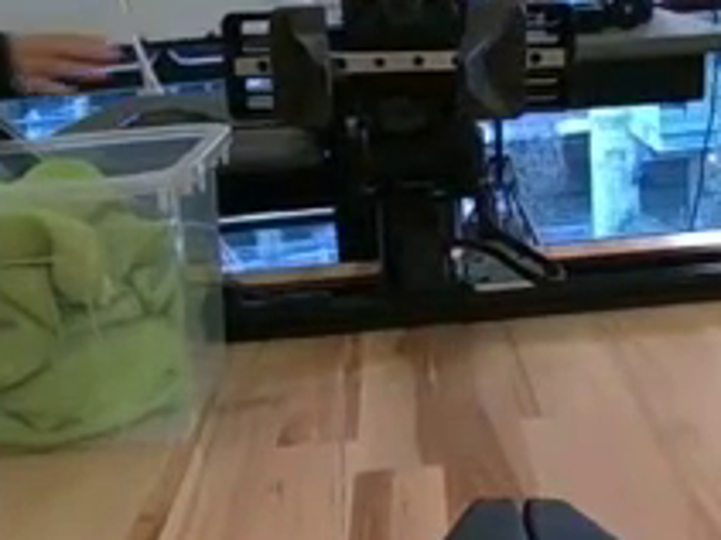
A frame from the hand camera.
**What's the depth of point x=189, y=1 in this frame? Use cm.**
~357.9 centimetres

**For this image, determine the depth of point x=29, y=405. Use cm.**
~61.5 centimetres

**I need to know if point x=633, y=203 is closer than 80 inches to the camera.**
nope

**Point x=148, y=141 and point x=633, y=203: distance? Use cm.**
~295.5 centimetres

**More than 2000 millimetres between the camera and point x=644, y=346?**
nope

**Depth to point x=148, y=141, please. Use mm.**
~703 millimetres

